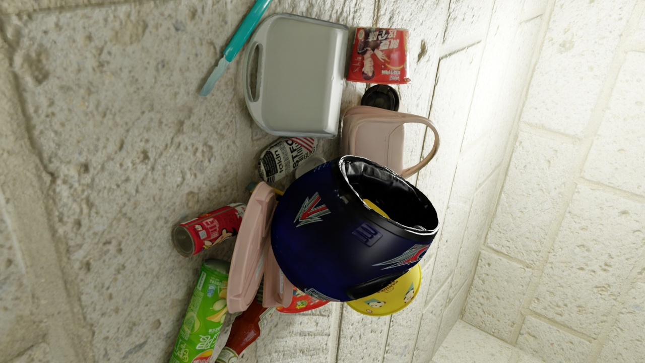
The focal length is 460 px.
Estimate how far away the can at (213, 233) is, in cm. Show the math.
Opposite edges: (171, 239), (244, 210)
True size ≈ 13.0 cm
Size in pixels = √((244 − 171)² + (239 − 210)²) = 79 px
Distance from the camera = focal length × true size / size in pixels = 460 × 13.0 / 79 = 75.7 cm
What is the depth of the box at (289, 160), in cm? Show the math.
Opposite edges: (261, 179), (315, 137)
True size ≈ 12.8 cm
Size in pixels = √((315 − 261)² + (179 − 137)²) = 68 px
Distance from the camera = focal length × true size / size in pixels = 460 × 12.8 / 68 = 86.6 cm
